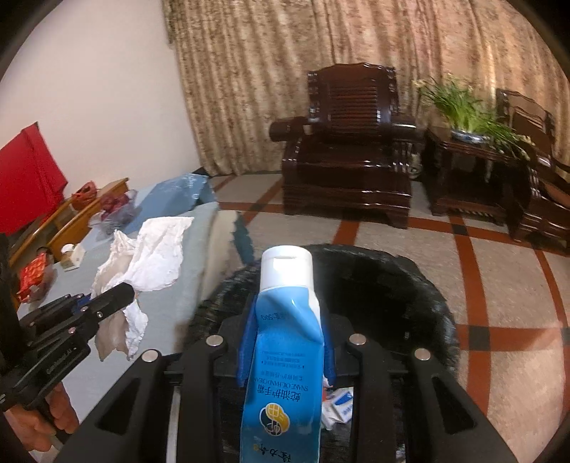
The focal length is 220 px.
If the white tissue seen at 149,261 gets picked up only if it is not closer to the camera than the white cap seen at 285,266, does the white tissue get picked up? yes
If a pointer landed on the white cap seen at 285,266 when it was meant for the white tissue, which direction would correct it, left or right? left
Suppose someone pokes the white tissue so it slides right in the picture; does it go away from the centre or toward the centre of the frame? toward the centre
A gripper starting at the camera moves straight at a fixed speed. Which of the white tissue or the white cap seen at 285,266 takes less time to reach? the white cap
